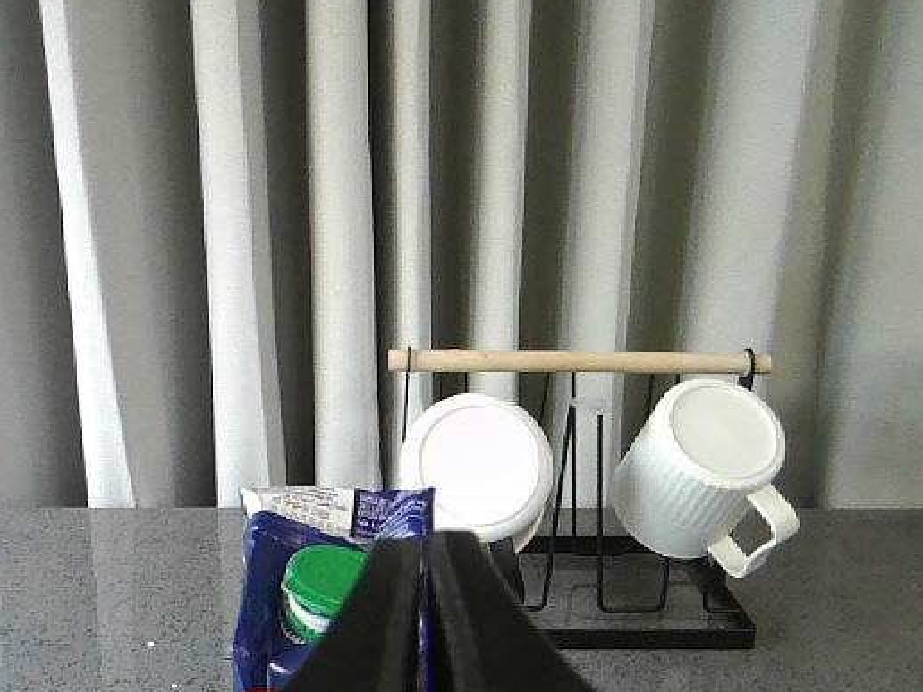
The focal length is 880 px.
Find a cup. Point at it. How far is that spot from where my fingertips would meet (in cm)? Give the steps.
Where the fingertips would meet: pixel (439, 624), depth ≈ 11.6 cm
Cup: pixel (702, 464), depth ≈ 49.2 cm
Forward = object depth - fingertip depth = 49.2 - 11.6 = 37.6 cm
Right of the fingertips ≈ 14.5 cm
Down from the fingertips ≈ 1.7 cm
Total distance = √(forward² + right² + down²) = √(37.6² + 14.5² + 1.7²) = 40.3 cm
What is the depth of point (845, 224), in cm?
71.6
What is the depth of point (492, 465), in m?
0.482
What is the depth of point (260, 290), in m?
0.669
